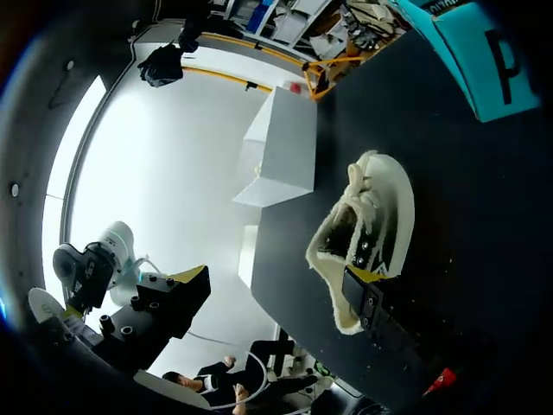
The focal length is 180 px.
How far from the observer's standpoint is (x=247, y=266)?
134.6cm

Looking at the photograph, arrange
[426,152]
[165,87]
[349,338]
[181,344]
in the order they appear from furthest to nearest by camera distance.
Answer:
[165,87] > [181,344] > [349,338] > [426,152]

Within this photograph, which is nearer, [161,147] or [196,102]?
[161,147]

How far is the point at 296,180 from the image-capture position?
0.429m

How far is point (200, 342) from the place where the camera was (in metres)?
1.320

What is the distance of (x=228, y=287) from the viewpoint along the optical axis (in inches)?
59.40

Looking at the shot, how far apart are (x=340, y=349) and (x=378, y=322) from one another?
0.922 feet

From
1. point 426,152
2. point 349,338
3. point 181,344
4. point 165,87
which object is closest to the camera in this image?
point 426,152

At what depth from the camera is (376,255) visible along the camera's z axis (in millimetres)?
181

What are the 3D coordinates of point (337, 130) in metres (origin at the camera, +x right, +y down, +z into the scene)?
(0.139, -0.173, 0.387)

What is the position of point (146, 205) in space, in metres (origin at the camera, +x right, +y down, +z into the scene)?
(-1.140, 0.002, 1.289)

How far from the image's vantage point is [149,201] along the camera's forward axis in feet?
4.279

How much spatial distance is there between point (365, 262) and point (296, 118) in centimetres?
40.7

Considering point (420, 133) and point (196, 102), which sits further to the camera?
point (196, 102)

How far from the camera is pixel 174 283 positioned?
72mm

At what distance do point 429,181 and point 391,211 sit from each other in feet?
0.237

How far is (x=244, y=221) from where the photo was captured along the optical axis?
5.331 ft

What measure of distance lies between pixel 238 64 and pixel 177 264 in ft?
7.195

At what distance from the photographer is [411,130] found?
0.674 feet

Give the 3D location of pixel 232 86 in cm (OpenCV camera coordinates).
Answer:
(-47.6, -124.9, 159.8)

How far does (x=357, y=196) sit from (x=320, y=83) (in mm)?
1982

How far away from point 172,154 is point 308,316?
1.616 meters

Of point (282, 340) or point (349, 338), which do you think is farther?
point (282, 340)
